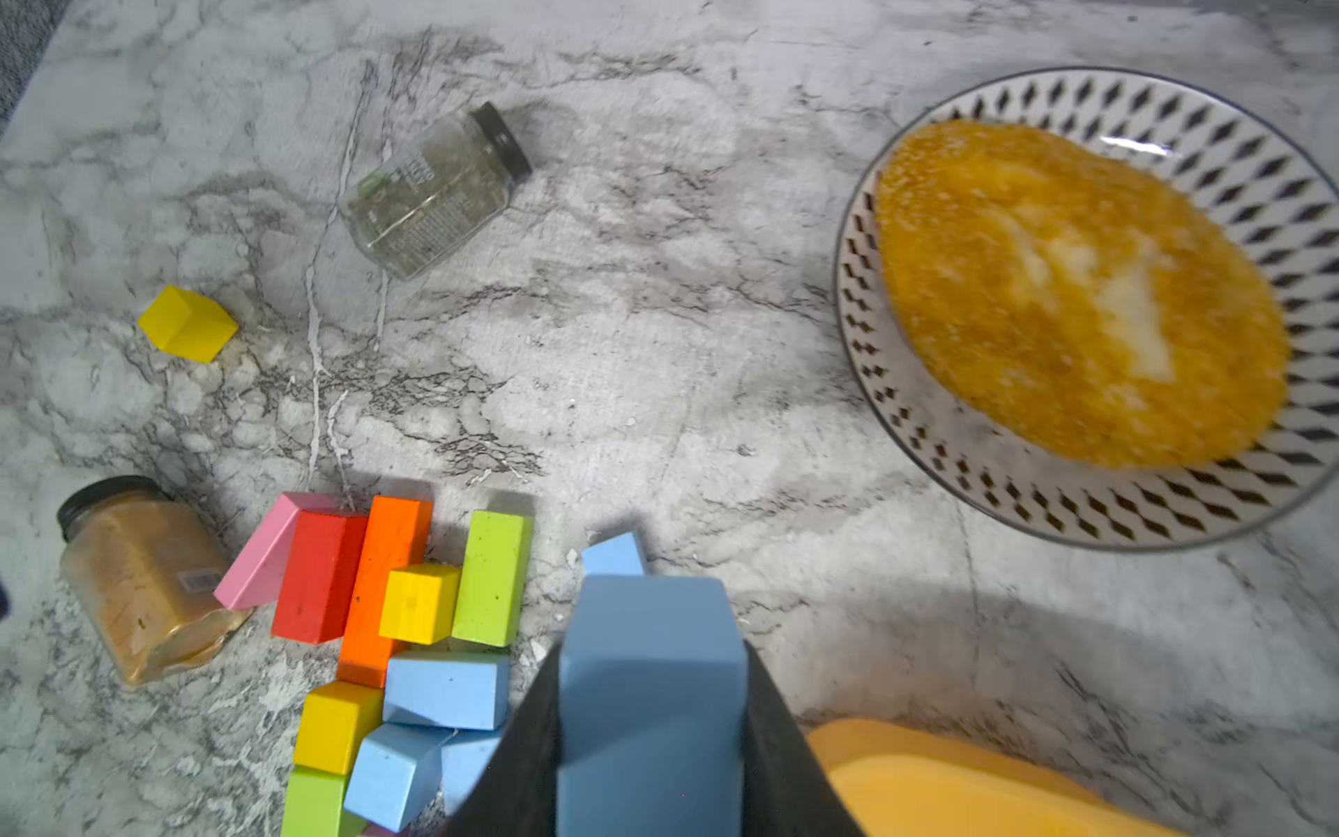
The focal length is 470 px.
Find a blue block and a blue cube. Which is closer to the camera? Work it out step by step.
Blue block: at (653, 667), depth ≈ 7.5 cm
Blue cube: at (443, 687), depth ≈ 23.6 cm
Compare the depths: 7.5 < 23.6
Answer: blue block
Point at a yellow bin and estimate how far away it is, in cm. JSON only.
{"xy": [895, 759], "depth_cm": 15.7}
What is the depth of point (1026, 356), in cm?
17.7
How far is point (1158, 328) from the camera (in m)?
0.164
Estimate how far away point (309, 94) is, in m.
0.356
